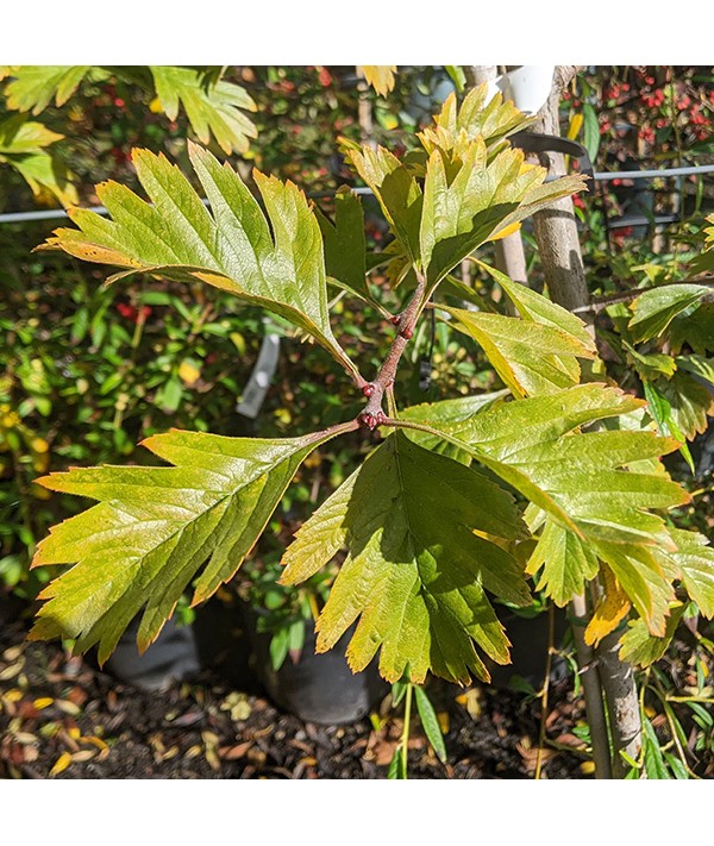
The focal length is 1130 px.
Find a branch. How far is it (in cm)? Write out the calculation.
Location: (392, 358)
Edges: (367, 427), (424, 276)
Size in pixels = √((424 − 367)² + (427 − 276)²) = 161 px
Physical size ≈ 4.4 cm
Depth = focal length × physical size / size in pixels = 1130 × 4.4 / 161 = 30.9 cm
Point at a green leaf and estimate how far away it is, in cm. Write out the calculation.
Location: (160, 531)
Edges: (31, 633), (352, 424)
Size in pixels = √((352 − 31)² + (633 − 424)²) = 383 px
Physical size ≈ 9.8 cm
Depth = focal length × physical size / size in pixels = 1130 × 9.8 / 383 = 28.9 cm
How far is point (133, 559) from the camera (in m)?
0.288
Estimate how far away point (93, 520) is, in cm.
28.9
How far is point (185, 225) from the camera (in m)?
0.302
